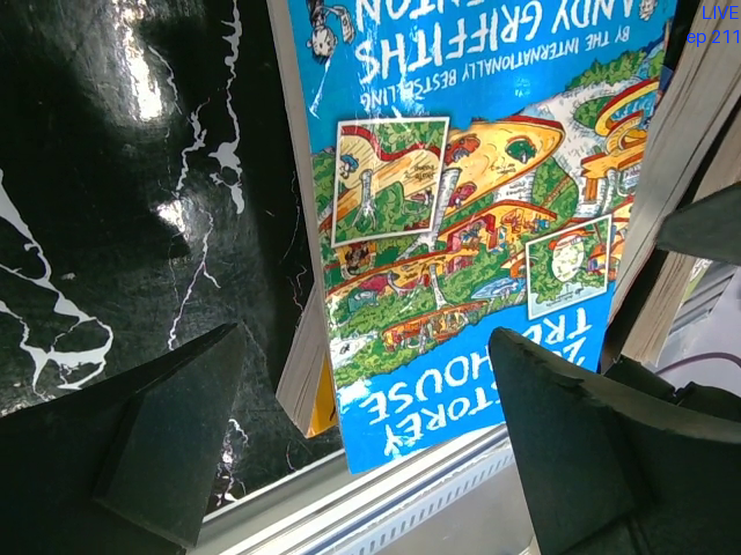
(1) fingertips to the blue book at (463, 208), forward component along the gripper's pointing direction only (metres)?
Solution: 0.038 metres forward.
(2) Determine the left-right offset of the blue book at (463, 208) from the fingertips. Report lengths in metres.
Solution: 0.033 metres to the right, roughly.
